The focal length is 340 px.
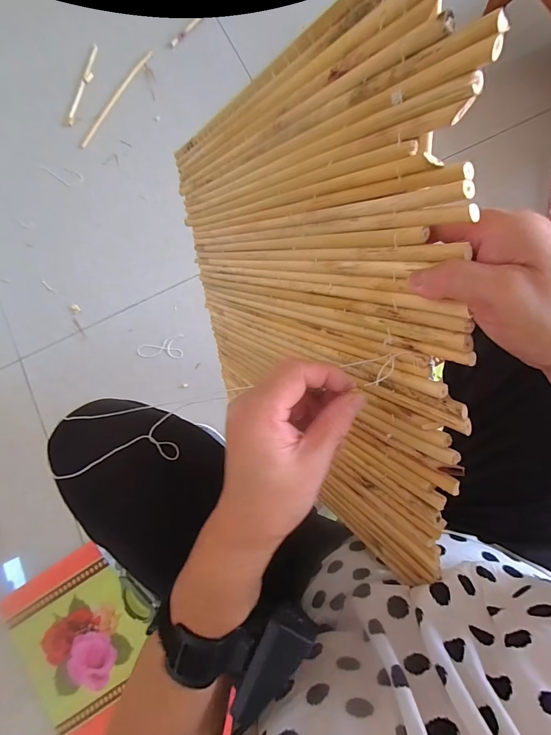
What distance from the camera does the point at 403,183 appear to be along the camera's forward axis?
20.5 cm

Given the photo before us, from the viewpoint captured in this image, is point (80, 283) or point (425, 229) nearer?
point (425, 229)

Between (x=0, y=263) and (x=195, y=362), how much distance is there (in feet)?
1.800

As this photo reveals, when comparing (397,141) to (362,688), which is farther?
(362,688)

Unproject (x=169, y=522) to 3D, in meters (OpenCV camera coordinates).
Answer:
(-0.119, 0.173, 0.384)

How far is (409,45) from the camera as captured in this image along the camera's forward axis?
0.181 meters

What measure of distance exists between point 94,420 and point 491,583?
0.376m

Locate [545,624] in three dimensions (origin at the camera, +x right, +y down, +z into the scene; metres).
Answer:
(0.169, 0.160, 0.214)

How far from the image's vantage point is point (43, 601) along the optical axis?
67.3 centimetres

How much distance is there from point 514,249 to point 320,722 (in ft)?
0.974

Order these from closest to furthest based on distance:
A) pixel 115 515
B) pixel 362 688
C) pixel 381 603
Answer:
pixel 362 688 → pixel 381 603 → pixel 115 515

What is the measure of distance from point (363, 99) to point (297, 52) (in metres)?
0.084

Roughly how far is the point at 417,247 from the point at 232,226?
0.899 feet

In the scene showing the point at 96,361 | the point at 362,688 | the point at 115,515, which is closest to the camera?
the point at 362,688

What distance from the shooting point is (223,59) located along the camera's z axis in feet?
2.939

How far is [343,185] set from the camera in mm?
248

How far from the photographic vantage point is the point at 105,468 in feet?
1.104

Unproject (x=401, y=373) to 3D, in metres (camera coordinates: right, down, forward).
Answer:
(0.090, 0.004, 0.246)

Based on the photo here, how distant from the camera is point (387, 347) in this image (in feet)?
0.814

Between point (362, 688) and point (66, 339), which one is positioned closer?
point (362, 688)

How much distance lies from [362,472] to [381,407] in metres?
0.082

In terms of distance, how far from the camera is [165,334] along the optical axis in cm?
78.3

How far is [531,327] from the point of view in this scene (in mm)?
167
